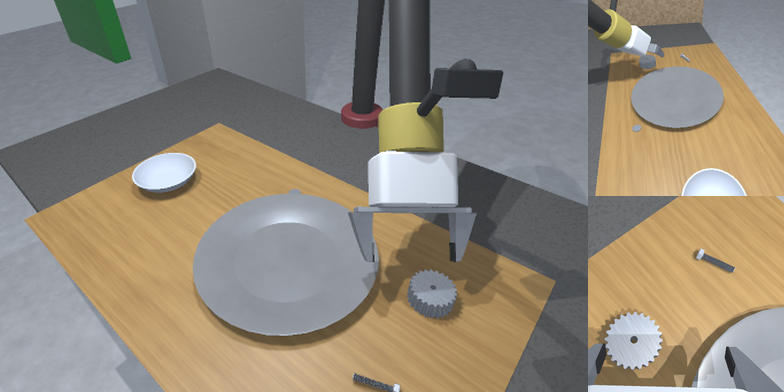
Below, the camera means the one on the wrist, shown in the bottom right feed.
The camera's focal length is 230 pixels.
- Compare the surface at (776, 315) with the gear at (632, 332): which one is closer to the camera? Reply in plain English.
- Measured from the camera, the closer of the surface at (776, 315) and the gear at (632, 332) is the gear at (632, 332).
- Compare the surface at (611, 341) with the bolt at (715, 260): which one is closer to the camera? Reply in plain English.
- Measured from the camera, the closer of the surface at (611, 341) and the bolt at (715, 260) is the surface at (611, 341).
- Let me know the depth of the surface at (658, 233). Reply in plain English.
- The surface at (658, 233) sits 28.6 centimeters from the camera.
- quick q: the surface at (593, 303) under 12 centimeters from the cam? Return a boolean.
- false
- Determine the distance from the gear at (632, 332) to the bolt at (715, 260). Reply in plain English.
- Measured point to point, the gear at (632, 332) and the bolt at (715, 260) are 12.8 centimeters apart.
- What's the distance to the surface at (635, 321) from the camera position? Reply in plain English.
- The range from the camera to the surface at (635, 321) is 22.2 centimeters.
